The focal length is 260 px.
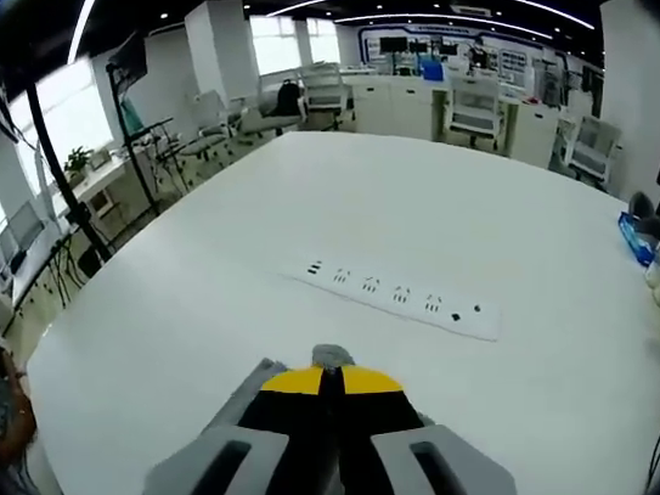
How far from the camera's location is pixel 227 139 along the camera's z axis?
2.69m

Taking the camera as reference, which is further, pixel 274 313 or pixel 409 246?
pixel 409 246

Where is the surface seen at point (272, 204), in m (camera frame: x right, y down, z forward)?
(-0.117, -0.088, 0.516)

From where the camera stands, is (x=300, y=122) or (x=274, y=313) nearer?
(x=274, y=313)

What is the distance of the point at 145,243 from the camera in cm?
48.3

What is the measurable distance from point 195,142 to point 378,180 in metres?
2.84

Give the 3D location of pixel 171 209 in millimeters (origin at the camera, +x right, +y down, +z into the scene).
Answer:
(-417, -102, 586)

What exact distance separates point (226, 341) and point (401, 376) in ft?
0.69

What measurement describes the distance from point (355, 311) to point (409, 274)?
93 mm

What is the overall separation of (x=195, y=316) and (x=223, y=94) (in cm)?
402.0

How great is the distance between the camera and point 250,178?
0.64 m

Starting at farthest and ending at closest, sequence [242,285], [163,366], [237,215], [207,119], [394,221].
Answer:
1. [207,119]
2. [237,215]
3. [394,221]
4. [242,285]
5. [163,366]

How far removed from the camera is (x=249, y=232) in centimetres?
45.2

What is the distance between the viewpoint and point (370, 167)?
0.60m

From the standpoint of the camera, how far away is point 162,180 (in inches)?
101.75

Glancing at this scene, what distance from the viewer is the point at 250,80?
11.436ft

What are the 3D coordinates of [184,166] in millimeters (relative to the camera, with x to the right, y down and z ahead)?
(-2036, -1153, 3071)

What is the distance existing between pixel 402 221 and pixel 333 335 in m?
0.23

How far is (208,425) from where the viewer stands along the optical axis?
0.20m

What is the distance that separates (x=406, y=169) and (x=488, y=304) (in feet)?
1.28

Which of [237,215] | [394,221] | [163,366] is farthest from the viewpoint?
[237,215]

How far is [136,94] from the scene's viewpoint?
2.70 metres

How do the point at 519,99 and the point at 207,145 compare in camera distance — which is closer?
the point at 519,99
